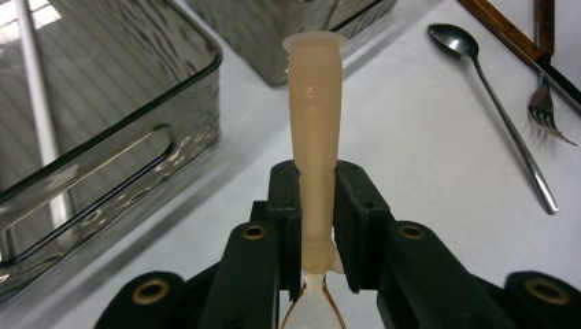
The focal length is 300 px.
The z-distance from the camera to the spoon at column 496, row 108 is 24.5 centimetres.
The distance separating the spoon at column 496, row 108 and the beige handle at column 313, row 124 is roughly 23.6 centimetres.
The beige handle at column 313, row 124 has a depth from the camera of 8.0 centimetres.
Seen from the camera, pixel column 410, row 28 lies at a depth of 26.1 centimetres.
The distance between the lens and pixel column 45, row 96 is 17.7 centimetres.
